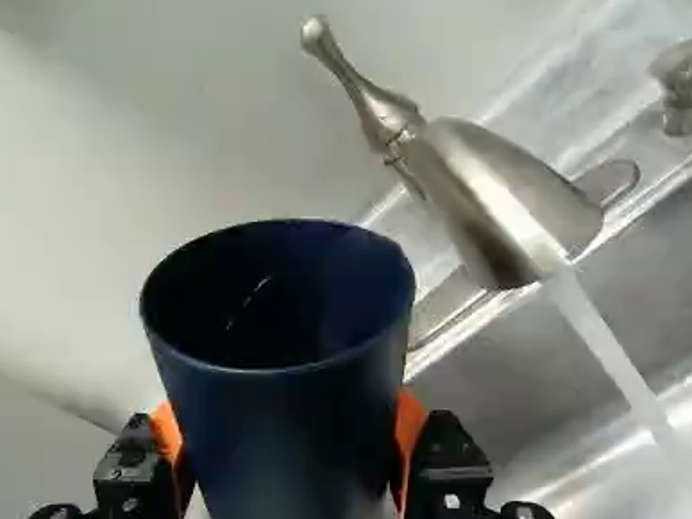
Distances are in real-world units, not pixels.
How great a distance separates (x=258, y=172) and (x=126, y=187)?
0.141 meters

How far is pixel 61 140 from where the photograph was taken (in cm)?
40.9

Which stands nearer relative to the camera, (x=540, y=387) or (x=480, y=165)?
(x=480, y=165)

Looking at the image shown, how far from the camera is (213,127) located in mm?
437

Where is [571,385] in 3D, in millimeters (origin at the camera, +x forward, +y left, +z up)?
(450, -224, -129)

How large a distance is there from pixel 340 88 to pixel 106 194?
10.41 inches

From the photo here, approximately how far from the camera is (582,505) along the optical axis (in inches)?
17.08

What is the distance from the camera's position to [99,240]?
0.456 meters

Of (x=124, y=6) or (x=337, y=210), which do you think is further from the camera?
(x=337, y=210)

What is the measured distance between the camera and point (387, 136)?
36.2 centimetres

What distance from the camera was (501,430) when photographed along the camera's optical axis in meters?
0.461

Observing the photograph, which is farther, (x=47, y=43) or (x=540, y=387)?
(x=540, y=387)

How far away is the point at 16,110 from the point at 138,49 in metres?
0.132

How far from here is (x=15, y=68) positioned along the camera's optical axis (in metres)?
0.379

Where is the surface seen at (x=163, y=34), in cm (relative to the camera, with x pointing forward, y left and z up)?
(39.7, 16.5, 20.1)

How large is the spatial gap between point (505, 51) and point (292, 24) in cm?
20.9

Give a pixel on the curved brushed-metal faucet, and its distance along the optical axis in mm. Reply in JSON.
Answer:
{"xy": [487, 203], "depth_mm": 184}

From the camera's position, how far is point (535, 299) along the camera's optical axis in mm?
405
